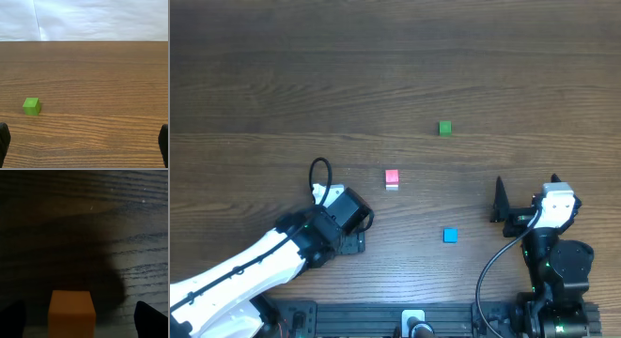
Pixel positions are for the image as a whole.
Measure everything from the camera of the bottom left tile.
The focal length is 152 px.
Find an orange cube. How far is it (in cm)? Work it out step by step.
Position in the image: (71, 312)
Opposite edges: (48, 314), (95, 314)
Span in the image = 95 - 48 = 47 px
Physical span ≈ 2.4 cm
Depth = focal length × physical span / span in the image = 152 × 2.4 / 47 = 7.8 cm
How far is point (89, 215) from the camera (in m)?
0.094
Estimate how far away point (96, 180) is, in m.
0.090
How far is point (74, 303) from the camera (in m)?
0.088
